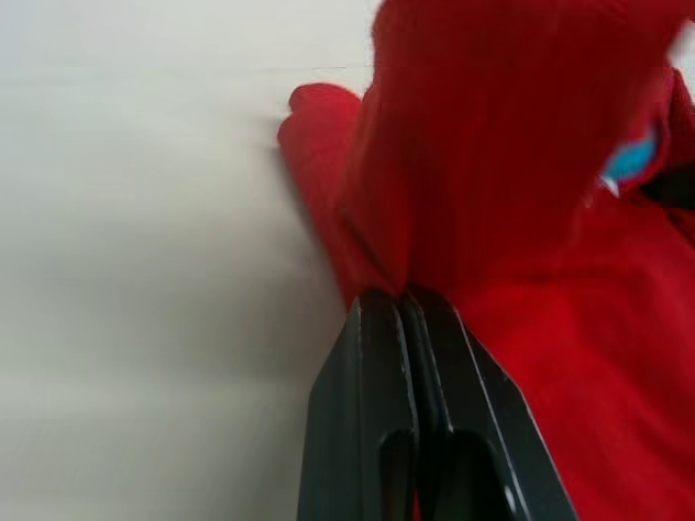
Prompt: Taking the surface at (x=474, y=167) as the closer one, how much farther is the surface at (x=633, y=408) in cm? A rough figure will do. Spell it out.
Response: Three centimetres.

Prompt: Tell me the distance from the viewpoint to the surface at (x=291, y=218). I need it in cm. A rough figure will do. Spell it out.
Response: Fourteen centimetres.

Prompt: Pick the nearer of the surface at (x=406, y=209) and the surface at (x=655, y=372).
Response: The surface at (x=406, y=209).

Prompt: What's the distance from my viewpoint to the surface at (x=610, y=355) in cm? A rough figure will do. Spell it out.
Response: Eleven centimetres.

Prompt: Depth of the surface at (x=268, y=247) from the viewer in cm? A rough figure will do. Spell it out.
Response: Thirteen centimetres.

